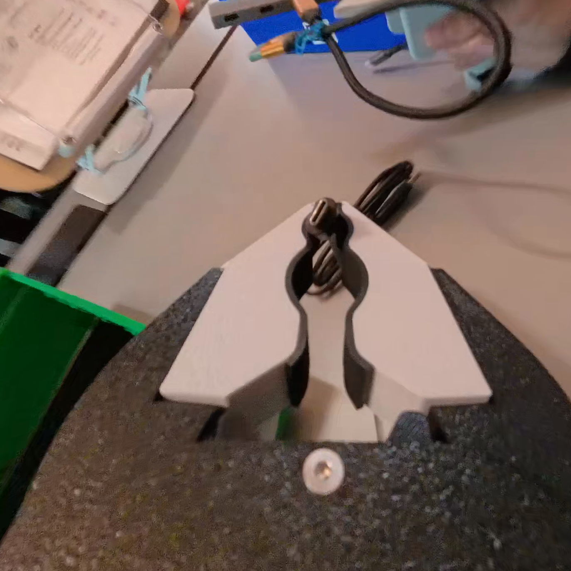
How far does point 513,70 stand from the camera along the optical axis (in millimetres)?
245

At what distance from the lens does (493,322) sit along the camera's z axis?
0.076 m

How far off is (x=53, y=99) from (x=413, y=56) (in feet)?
1.305

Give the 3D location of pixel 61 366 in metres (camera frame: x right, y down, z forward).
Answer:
(-0.225, 0.078, 0.395)

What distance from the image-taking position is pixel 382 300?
0.085 meters

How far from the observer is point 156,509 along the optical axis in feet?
0.175

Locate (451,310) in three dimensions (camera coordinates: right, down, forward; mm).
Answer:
(42, 6, 80)

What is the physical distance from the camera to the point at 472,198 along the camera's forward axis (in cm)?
23.2

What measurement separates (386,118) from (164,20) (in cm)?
35.8

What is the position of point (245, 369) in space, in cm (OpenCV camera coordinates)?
(-0.7, 1.6, 7.4)

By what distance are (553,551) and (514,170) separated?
0.254 meters

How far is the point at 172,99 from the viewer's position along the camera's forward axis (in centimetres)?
55.0

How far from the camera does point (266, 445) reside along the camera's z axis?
2.27 inches

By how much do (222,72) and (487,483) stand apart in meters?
0.603

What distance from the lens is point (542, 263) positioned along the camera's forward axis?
19.4 cm

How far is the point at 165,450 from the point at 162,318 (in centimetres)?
3.2

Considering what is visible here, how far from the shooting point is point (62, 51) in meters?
0.392

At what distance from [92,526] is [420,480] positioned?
1.78 inches
